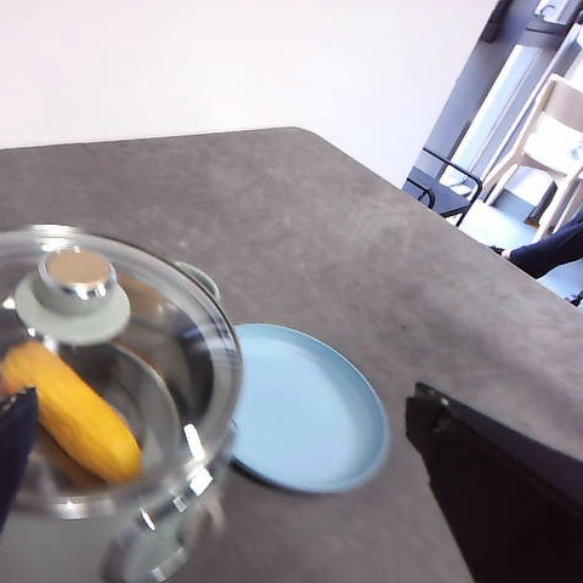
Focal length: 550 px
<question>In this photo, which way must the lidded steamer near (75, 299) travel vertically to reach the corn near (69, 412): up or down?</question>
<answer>down</answer>
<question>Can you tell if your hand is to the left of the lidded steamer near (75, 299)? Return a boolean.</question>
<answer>False</answer>
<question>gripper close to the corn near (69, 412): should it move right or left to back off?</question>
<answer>right</answer>
